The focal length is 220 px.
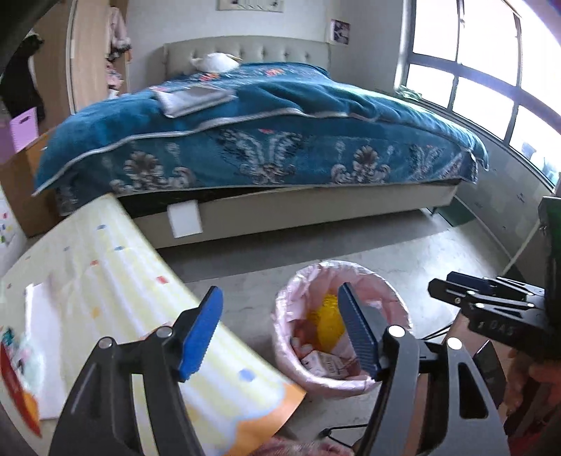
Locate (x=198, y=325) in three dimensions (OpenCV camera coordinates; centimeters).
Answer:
(-3.2, 3.5, 7.5)

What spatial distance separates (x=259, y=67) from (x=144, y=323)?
2.141 meters

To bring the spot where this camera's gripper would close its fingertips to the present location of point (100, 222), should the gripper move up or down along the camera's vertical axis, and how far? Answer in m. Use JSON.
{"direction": "up", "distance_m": 0.059}

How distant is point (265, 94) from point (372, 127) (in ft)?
0.961

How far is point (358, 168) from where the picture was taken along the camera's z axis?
22.43 inches

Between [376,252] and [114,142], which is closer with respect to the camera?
[114,142]

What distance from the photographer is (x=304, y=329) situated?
459mm

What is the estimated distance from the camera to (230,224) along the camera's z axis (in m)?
0.622

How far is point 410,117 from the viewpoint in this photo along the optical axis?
493 mm

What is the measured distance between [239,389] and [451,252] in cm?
118.1

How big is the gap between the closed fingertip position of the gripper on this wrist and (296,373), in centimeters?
22.5

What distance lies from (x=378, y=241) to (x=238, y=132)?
74.3 centimetres

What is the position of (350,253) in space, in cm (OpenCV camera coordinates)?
(27.7, 6.7, 82.1)

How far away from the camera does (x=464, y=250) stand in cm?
88.4

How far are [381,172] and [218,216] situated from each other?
1.683 ft

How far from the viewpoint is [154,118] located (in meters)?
0.327

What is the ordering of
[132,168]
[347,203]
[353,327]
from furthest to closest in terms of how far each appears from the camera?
[347,203] → [132,168] → [353,327]

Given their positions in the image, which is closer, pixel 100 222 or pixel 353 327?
pixel 353 327

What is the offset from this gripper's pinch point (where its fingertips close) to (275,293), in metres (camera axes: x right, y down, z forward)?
(-0.015, 0.147, 0.545)

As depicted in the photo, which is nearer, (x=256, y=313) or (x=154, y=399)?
(x=154, y=399)

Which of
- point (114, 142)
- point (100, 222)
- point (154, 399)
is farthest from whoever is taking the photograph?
point (114, 142)

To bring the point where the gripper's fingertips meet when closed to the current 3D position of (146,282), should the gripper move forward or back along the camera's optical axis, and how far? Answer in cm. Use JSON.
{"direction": "forward", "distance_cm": 8.2}

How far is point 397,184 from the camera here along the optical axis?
719 mm

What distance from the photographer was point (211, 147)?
1.389 feet

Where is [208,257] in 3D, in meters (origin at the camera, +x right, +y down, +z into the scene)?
(-0.260, 0.076, 0.762)

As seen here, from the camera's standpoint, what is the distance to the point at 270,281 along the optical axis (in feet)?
2.326

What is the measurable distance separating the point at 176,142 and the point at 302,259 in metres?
0.574
